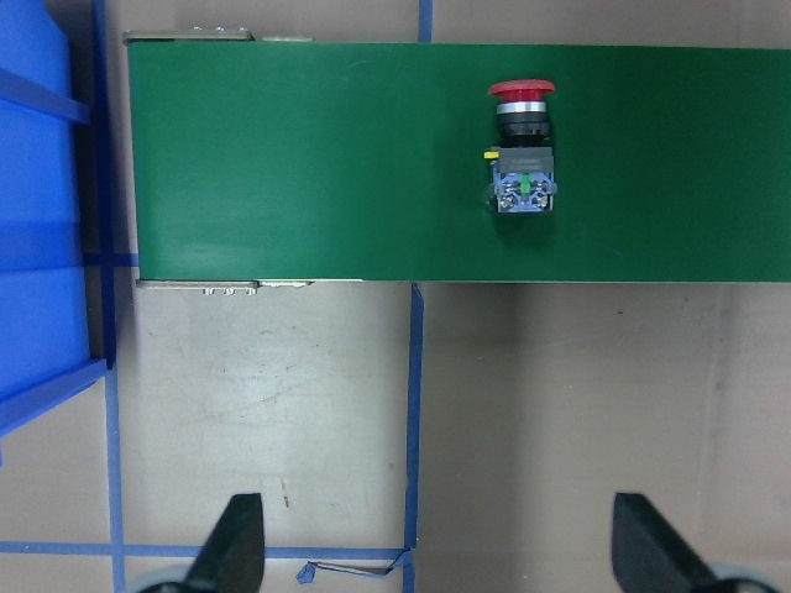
Q1. What's the planar correction from the current tool axis to the red-capped button?
1: 6.8 cm right / 16.3 cm up 2: 6.8 cm left / 16.3 cm down 3: 6.8 cm right / 16.3 cm down 4: 6.8 cm left / 16.3 cm up
A1. 1: 6.8 cm right / 16.3 cm up

Q2. Camera-to-red-capped button range?
1: 53.5 cm 2: 35.1 cm
A2. 2: 35.1 cm

